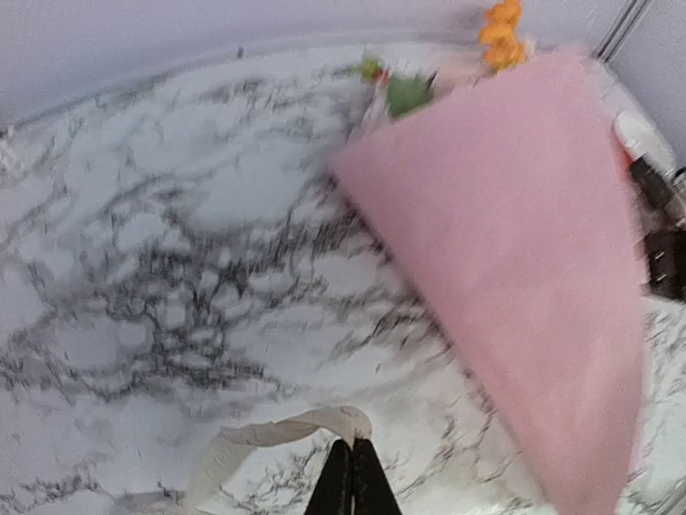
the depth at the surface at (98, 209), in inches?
approx. 12.5 in
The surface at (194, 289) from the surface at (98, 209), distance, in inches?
approx. 6.1 in
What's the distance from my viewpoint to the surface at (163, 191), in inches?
approx. 13.1 in
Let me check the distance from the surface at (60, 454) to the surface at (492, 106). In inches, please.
approx. 17.3 in
